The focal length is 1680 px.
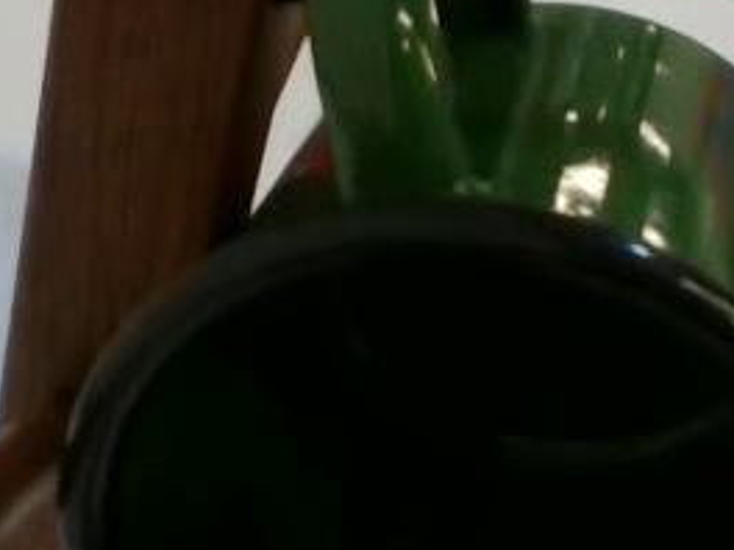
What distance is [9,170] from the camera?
490 millimetres

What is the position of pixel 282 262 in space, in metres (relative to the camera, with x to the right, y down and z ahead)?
(-0.009, -0.001, 0.170)

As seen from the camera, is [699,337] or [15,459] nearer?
[699,337]

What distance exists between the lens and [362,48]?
0.17 metres

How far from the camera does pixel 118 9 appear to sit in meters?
0.19

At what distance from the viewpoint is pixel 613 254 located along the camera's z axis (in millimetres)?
163

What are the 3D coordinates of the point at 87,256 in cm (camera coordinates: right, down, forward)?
(-3.5, -0.2, 21.3)

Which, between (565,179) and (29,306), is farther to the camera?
(29,306)

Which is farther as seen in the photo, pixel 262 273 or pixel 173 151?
pixel 173 151

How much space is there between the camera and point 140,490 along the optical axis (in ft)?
0.69

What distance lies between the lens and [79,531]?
196 mm

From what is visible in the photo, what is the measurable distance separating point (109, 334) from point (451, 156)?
6.4 cm

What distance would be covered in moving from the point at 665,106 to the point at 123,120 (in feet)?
0.21

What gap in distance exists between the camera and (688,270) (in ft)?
0.54

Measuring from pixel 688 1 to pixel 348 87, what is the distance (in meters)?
0.59

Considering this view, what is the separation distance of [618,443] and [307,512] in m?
0.04

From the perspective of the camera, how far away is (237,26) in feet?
0.61

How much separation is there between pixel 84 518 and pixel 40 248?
1.51 inches

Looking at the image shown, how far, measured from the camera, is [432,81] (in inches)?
6.82

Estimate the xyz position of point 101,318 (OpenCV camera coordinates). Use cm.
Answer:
(-3.4, 0.5, 21.8)

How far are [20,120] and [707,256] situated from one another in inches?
17.36
